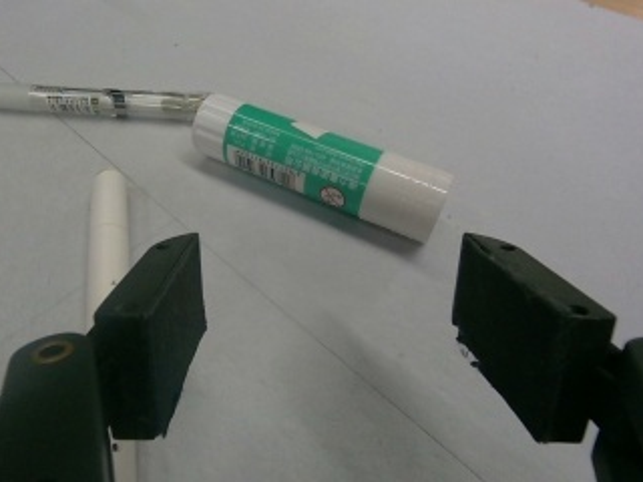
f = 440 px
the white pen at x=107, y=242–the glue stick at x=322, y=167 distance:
77 mm
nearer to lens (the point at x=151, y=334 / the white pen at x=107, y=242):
The point at x=151, y=334
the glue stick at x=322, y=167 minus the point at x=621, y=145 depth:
-55 mm
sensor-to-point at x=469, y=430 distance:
125 mm
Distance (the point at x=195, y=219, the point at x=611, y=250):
156 mm
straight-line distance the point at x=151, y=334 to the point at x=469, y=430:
98 mm
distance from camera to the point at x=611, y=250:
171 mm
